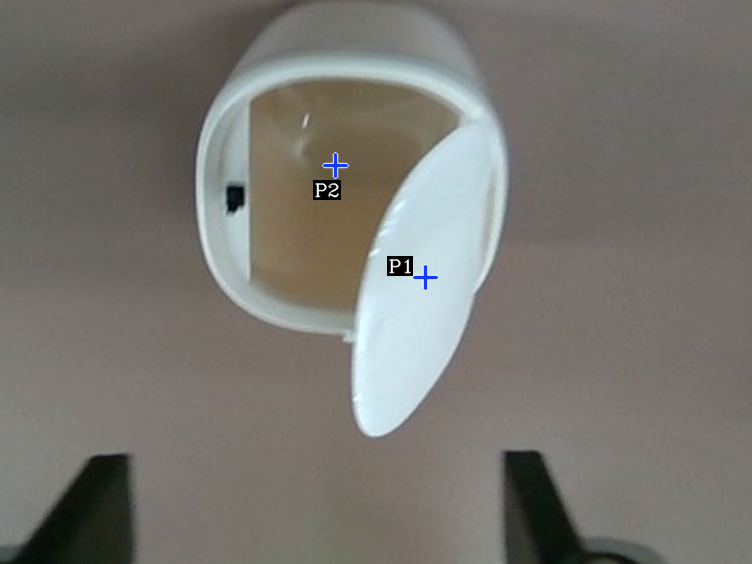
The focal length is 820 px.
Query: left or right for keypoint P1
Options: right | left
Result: right
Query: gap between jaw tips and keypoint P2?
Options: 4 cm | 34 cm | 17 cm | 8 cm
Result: 34 cm
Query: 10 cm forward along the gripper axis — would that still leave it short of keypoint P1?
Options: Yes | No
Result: Yes
